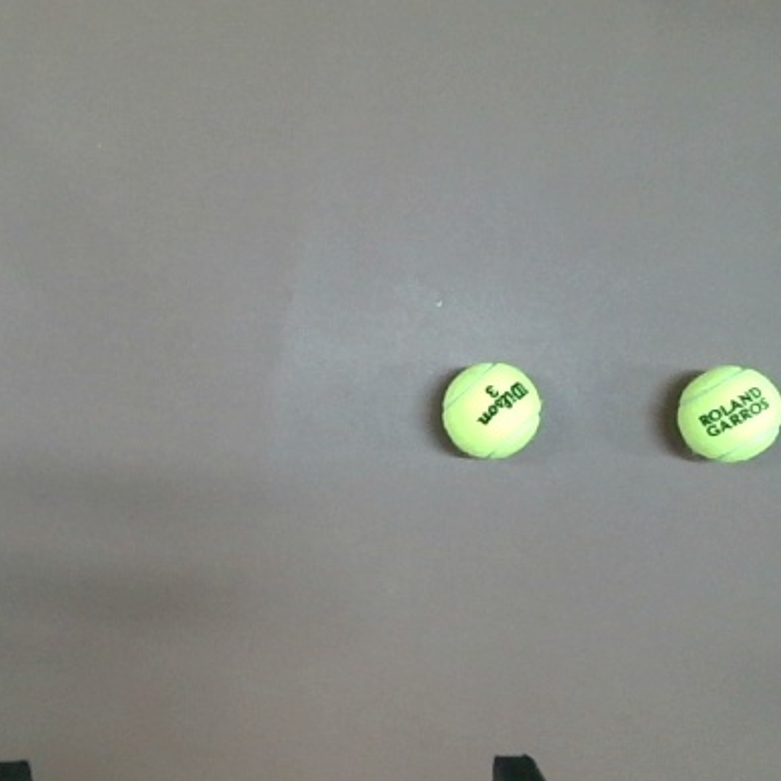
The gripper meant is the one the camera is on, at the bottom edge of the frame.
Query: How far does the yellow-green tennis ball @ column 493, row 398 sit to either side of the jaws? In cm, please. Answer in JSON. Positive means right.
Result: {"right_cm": 14.0}
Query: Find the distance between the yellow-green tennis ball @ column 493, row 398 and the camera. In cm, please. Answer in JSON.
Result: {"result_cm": 54.9}
